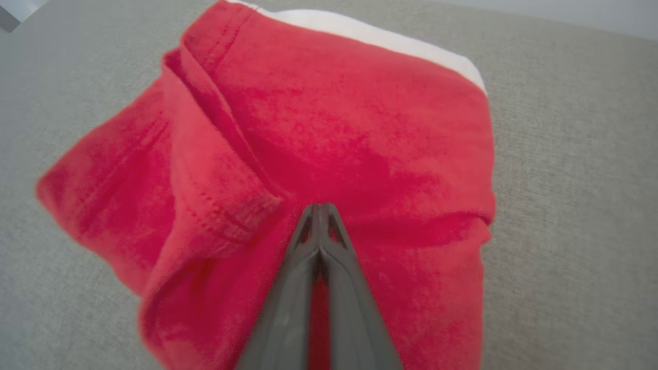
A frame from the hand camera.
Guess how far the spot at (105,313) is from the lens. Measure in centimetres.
12.7 centimetres
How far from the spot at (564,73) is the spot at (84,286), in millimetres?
294 millimetres
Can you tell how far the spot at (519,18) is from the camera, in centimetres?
15.8 centimetres
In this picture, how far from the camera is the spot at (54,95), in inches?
8.1 inches
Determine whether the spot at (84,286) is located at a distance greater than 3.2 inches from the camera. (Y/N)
Y
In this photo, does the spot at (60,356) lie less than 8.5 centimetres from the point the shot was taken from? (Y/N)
N
